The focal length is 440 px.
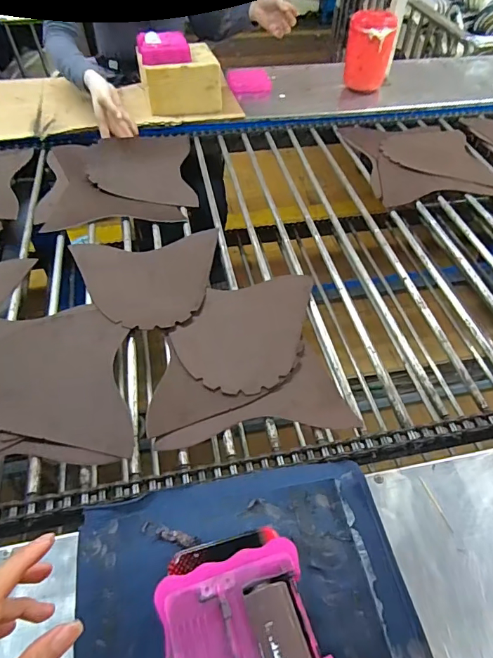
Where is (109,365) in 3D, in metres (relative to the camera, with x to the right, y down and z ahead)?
(-0.188, 0.050, 0.609)

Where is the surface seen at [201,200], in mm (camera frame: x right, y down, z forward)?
(-90, -255, 875)

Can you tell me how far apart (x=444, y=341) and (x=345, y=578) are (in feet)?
1.22

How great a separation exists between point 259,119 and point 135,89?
30.1cm

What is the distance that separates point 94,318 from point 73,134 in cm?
54.1

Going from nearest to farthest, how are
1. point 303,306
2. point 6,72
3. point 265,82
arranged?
point 303,306 < point 265,82 < point 6,72

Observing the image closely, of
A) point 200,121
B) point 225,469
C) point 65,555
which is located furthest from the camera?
point 200,121

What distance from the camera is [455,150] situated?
100.2cm

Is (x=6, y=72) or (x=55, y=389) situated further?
(x=6, y=72)

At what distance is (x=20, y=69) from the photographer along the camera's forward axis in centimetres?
144.6

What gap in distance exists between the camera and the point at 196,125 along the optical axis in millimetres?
1051

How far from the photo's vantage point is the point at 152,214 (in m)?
0.85

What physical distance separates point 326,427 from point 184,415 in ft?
0.59

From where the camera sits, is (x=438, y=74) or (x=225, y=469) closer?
(x=225, y=469)

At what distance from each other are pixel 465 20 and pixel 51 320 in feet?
5.56

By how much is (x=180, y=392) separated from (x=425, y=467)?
31.3 centimetres

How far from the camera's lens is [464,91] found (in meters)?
1.22

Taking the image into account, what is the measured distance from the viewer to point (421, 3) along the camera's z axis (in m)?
1.52

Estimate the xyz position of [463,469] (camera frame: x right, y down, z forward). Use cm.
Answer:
(25.1, 16.3, 51.4)

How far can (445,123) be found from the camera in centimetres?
110.4

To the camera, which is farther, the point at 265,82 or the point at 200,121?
the point at 265,82

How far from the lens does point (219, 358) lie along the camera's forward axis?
24.61 inches

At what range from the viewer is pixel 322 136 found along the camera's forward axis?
1043mm
